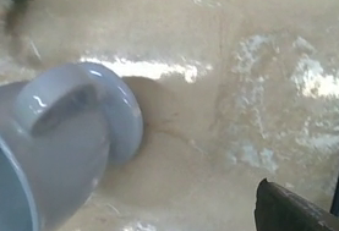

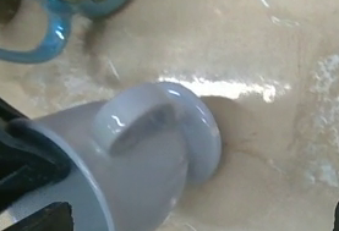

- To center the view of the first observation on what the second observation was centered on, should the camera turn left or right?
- left
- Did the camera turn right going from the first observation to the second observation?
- no
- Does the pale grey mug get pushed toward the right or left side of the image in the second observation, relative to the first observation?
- right
